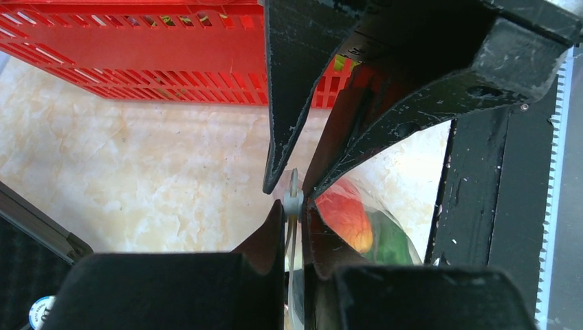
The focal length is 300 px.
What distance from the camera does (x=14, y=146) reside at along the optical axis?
0.451 meters

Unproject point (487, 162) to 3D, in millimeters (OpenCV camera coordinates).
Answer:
(239, -3, 367)

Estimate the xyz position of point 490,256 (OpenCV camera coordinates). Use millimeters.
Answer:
(224, 105, 338)

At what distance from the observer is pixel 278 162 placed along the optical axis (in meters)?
0.132

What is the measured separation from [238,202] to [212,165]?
2.53 inches

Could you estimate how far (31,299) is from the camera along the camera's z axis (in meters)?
0.330

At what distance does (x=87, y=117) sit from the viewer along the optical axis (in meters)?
0.450

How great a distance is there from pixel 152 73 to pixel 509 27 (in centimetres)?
35.0

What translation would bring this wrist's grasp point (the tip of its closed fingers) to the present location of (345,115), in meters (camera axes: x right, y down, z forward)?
(0.022, -0.042, -0.014)

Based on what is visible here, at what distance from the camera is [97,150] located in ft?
1.422

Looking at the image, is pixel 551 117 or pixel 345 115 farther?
pixel 551 117

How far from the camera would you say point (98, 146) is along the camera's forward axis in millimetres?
435

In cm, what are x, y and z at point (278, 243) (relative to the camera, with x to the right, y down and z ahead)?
(-0.5, 2.4, 8.9)

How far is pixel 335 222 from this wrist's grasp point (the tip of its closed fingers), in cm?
10.5

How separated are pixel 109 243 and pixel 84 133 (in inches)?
6.88

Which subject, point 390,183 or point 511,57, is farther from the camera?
point 390,183

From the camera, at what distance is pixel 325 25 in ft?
0.231

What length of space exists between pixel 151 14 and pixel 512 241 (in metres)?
0.423

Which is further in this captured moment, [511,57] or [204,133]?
[204,133]

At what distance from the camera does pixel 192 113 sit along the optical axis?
0.432 m

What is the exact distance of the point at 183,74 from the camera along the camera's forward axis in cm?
32.9

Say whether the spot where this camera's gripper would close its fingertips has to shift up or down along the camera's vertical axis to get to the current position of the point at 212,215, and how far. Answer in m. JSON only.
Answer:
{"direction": "down", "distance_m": 0.047}

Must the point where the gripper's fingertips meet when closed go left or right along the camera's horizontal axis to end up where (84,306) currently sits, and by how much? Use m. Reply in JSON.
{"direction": "left", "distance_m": 0.022}

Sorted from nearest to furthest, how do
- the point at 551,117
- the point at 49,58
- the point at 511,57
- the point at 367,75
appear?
1. the point at 511,57
2. the point at 367,75
3. the point at 49,58
4. the point at 551,117

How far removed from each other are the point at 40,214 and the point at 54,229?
0.072ft

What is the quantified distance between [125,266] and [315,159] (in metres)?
0.133

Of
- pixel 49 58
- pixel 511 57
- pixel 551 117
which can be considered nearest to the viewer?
pixel 511 57
